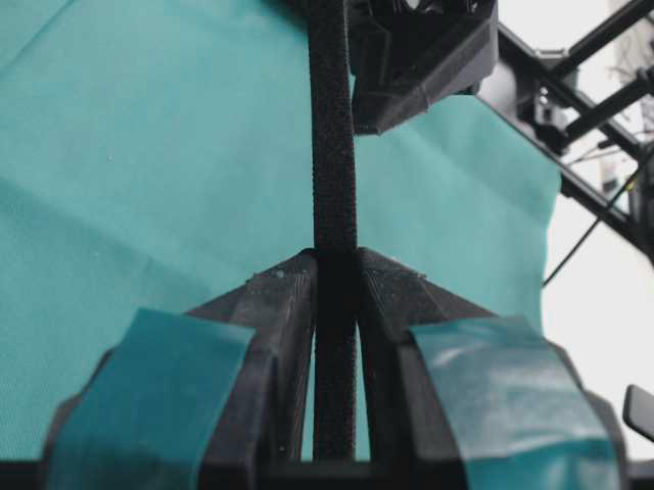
The depth of the spot at pixel column 42, row 402 is 33.3 centimetres.
The spot at pixel column 177, row 305 lies at roughly 40.3 centimetres from the camera.
In this image, the depth of the spot at pixel column 107, row 53 is roughly 46.5 centimetres.
The depth of the spot at pixel column 564, row 217 is 73.0 centimetres.
Of the spot at pixel column 137, row 285 and the spot at pixel column 581, row 324, the camera is farther from the spot at pixel column 581, row 324.
The depth at the spot at pixel column 441, row 241 is 57.9 centimetres.
